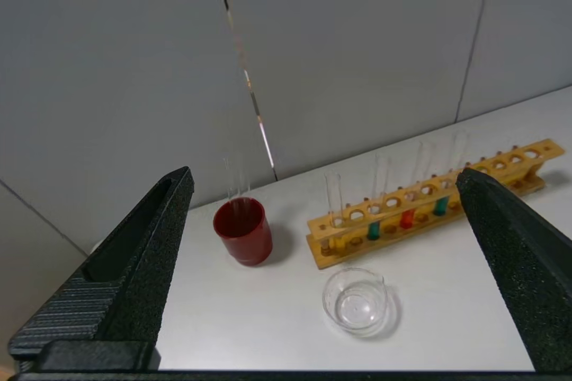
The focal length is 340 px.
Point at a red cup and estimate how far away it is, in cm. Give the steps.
Pixel: (240, 223)
Opposite edges: (228, 202), (265, 259)
Span in pixels = sqrt((265 - 228)^2 + (259 - 202)^2) = 68 px
True span: about 11.3 cm
Depth = focal length * true span / span in pixels = 340 * 11.3 / 68 = 56.5 cm
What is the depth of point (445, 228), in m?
0.566
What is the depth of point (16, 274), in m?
0.668
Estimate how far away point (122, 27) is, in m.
0.437
